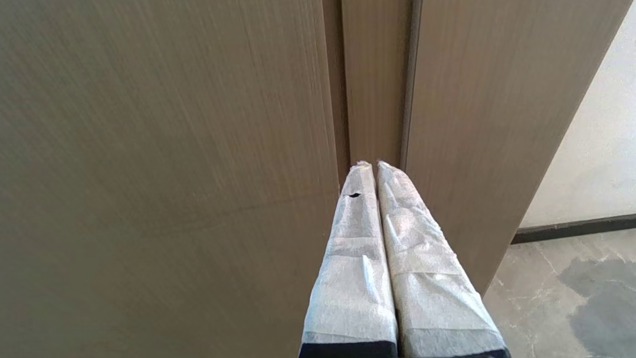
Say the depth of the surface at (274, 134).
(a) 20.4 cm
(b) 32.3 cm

b

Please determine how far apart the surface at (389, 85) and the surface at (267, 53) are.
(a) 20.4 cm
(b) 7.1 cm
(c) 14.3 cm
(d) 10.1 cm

c

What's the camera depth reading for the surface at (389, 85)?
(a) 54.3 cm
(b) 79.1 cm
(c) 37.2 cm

c

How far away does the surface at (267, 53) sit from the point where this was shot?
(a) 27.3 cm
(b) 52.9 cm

a

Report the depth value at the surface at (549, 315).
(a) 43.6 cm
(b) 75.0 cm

b

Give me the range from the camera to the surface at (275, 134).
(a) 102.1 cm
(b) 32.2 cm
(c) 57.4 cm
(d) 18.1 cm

b

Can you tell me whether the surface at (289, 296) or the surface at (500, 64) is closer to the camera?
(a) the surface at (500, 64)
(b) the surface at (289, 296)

a

